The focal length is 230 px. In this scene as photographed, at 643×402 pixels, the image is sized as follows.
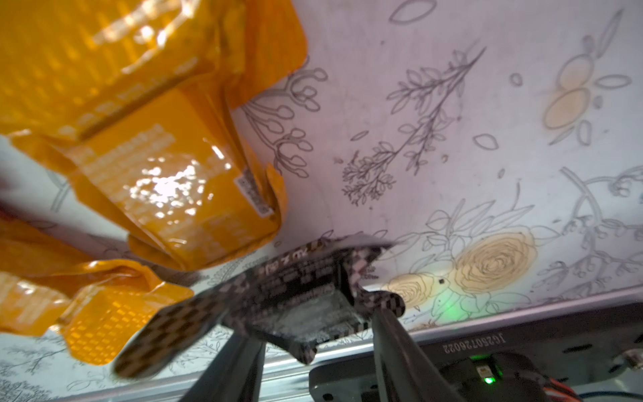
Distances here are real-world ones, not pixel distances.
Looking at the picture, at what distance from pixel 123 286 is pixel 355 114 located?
0.342 ft

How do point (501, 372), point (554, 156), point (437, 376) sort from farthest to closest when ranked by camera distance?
1. point (501, 372)
2. point (554, 156)
3. point (437, 376)

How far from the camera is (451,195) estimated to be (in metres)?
0.086

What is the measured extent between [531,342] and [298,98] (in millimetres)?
187

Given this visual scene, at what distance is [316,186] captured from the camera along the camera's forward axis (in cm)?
7.9

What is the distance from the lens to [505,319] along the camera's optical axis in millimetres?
135

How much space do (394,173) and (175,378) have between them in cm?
16.9

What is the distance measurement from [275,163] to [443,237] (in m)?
0.076

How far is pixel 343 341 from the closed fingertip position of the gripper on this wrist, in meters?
0.048

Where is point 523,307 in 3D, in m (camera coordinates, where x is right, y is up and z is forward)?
(0.117, -0.058, 0.128)

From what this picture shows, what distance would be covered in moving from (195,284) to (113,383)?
10.4 cm

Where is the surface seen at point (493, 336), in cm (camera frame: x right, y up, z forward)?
(10.7, -7.9, 13.7)

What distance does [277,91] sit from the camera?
6.3cm

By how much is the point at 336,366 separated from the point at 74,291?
13.3cm

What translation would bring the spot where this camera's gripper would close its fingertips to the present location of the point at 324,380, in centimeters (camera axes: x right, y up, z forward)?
(0.4, -5.3, 4.2)

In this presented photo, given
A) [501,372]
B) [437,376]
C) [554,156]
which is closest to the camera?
[437,376]

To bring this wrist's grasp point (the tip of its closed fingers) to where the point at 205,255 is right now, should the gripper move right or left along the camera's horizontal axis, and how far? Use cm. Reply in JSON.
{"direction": "left", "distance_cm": 3.4}

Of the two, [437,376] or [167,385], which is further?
[167,385]

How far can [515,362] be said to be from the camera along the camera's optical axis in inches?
5.34

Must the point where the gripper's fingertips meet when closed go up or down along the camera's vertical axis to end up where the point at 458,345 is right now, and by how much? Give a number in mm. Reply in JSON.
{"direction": "down", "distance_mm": 32}

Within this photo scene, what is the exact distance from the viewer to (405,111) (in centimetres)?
6.9

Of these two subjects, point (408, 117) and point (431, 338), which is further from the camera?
point (431, 338)

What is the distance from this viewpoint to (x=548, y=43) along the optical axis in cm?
6.3

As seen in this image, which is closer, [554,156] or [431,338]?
[554,156]

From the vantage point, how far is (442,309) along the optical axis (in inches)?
4.79

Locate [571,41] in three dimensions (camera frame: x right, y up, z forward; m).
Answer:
(0.071, 0.041, 0.063)

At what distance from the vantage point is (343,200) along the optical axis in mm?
83
